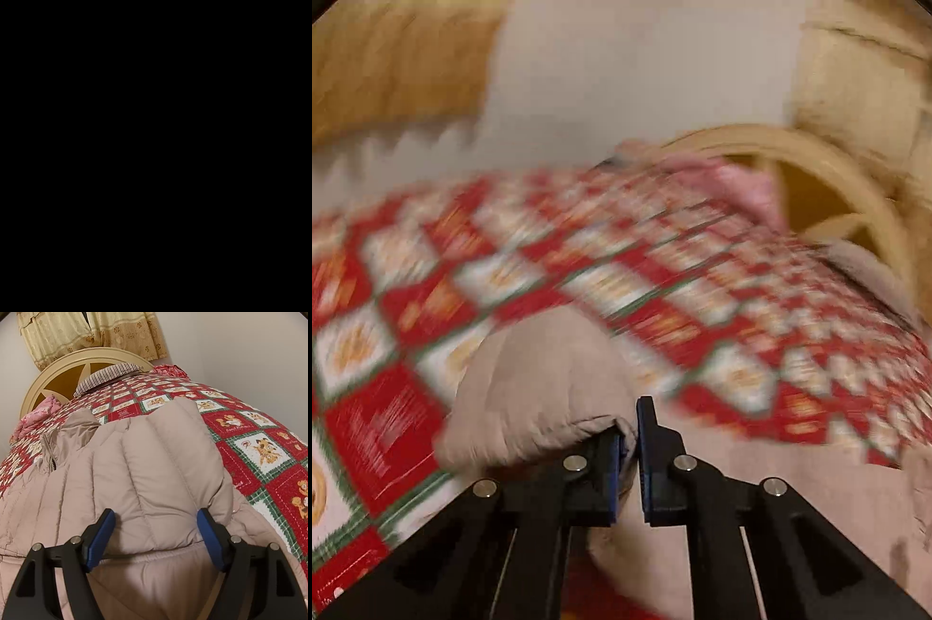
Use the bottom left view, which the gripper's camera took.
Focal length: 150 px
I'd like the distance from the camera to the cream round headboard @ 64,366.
1038 millimetres
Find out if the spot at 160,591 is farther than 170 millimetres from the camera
no
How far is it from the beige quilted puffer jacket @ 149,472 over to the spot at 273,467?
156 millimetres
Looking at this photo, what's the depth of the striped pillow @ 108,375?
1000 millimetres
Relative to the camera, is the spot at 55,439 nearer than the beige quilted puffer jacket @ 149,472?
no
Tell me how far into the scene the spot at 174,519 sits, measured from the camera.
105 millimetres
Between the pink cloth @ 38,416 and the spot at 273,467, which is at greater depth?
the pink cloth @ 38,416
